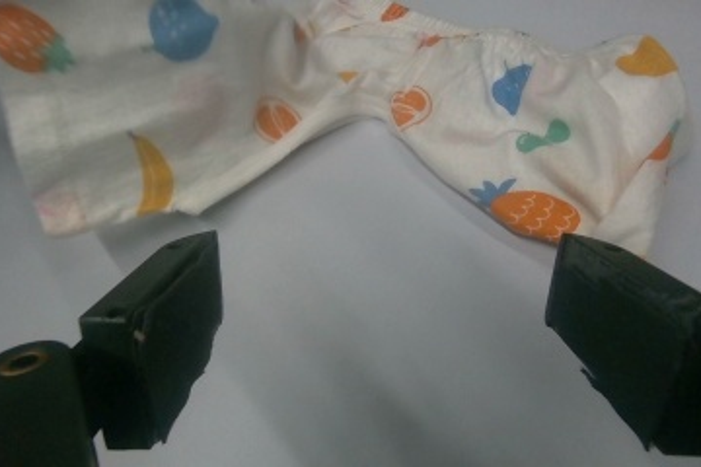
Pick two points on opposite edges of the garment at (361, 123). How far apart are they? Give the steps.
Real span: about 30.5 cm
Edges: (4, 108), (685, 137)
Apparent span = sqrt((685 - 4)^2 + (137 - 108)^2) = 682 px
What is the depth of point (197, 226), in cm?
21.4
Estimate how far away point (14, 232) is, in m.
0.23
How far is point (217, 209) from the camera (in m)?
0.22
